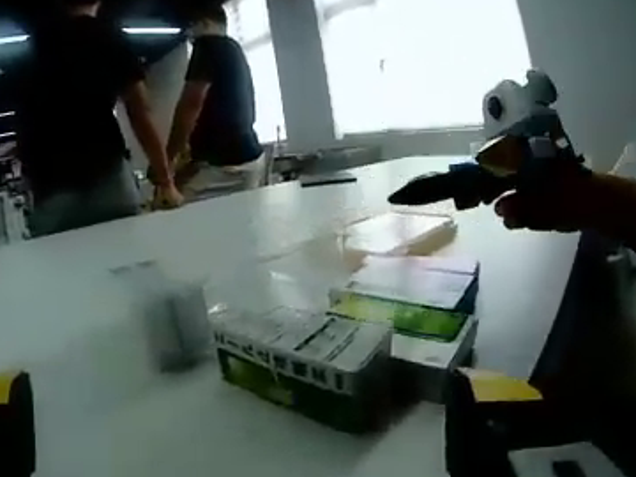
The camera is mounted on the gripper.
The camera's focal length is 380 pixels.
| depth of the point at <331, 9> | 112.2 in |
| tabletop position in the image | <128, 461> |
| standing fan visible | no |
